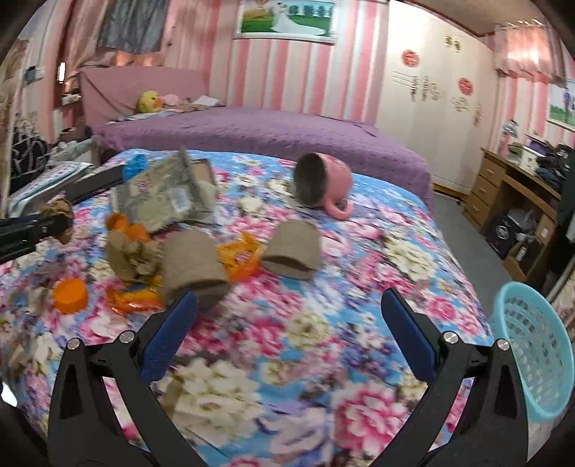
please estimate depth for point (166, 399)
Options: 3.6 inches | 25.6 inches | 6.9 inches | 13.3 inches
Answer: 3.6 inches
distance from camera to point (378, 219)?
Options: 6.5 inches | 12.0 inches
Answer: 12.0 inches
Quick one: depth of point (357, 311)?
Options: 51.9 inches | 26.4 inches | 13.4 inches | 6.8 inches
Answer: 6.8 inches
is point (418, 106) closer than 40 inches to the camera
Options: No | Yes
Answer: No
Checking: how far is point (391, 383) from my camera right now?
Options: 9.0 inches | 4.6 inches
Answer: 4.6 inches
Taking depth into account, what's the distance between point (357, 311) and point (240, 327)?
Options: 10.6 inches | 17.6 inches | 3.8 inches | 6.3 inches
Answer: 3.8 inches
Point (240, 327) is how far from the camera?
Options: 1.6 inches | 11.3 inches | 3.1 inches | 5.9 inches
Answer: 5.9 inches
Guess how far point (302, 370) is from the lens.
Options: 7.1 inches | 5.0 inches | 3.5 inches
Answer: 5.0 inches
